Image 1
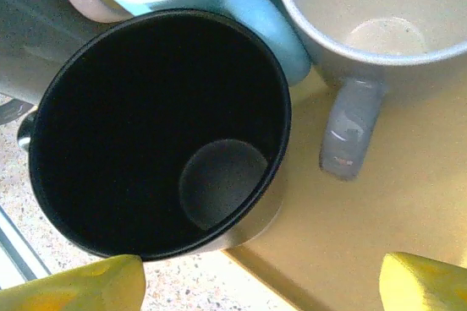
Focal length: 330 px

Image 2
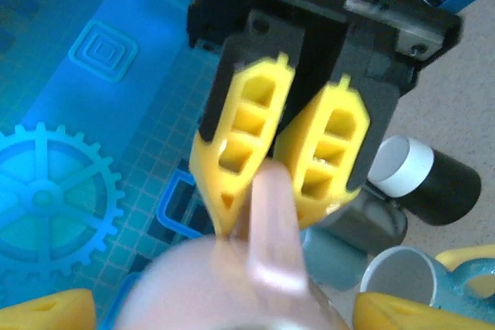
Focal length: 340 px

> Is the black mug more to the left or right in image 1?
left
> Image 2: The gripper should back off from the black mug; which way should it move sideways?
left
